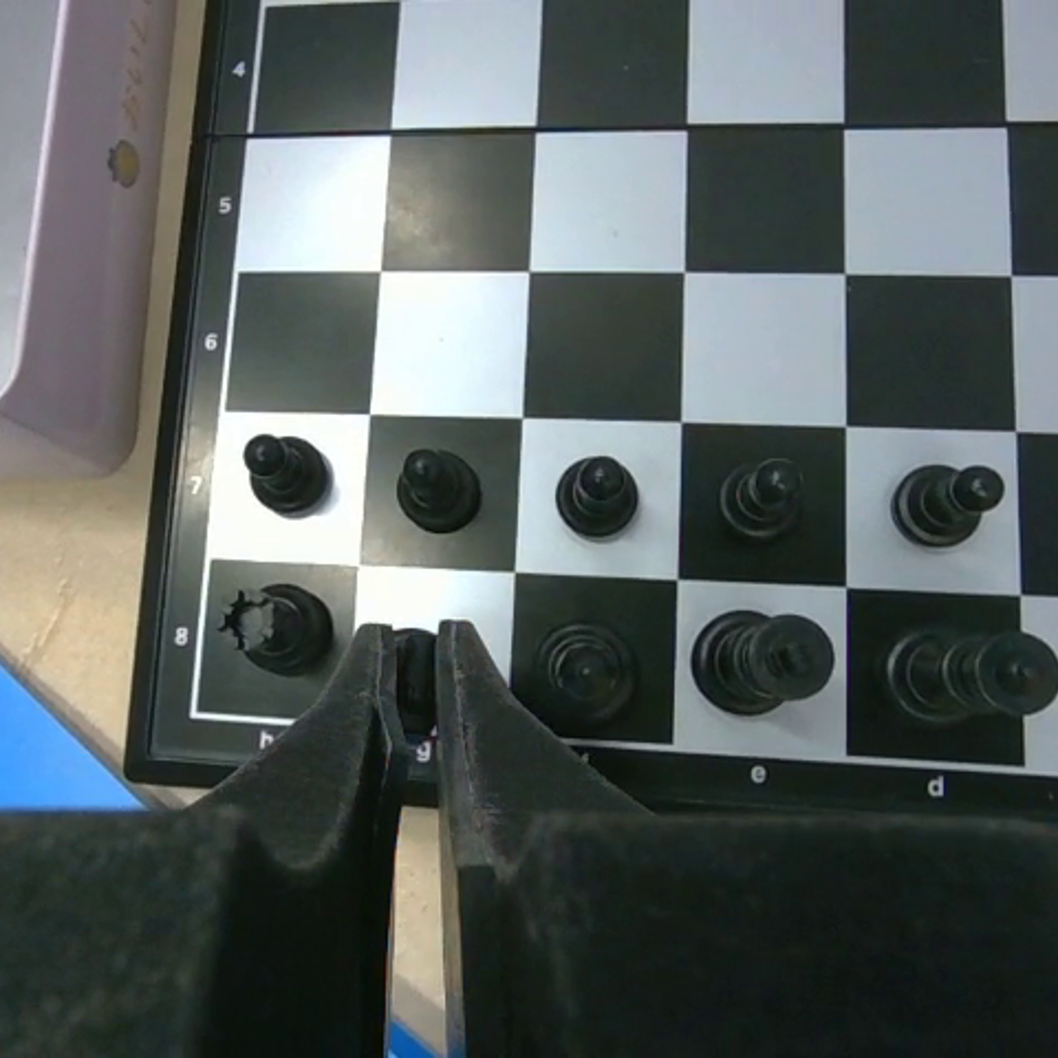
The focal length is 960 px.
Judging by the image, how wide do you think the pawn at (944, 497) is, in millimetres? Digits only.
19
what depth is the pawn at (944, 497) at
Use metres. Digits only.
0.172
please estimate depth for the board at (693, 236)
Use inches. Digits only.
7.7
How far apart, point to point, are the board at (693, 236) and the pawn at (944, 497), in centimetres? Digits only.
7.1
